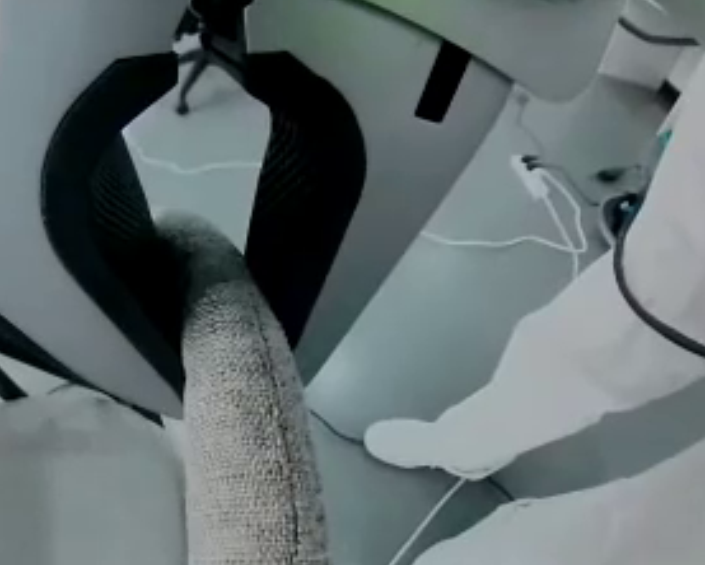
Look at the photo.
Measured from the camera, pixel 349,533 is 71.0 cm away.
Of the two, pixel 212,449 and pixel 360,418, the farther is pixel 360,418.
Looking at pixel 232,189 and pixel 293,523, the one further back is pixel 232,189.
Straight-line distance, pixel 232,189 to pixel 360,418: 87.9 cm.
